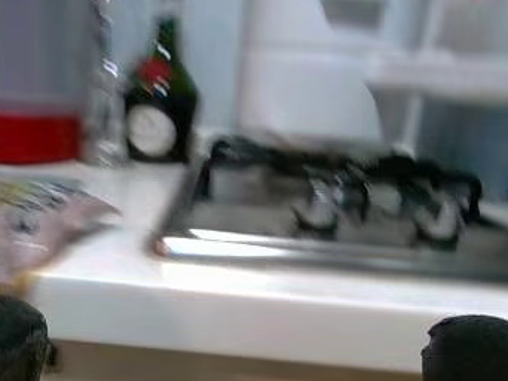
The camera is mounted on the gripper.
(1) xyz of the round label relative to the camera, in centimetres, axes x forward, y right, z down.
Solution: (70.6, -4.4, -16.5)
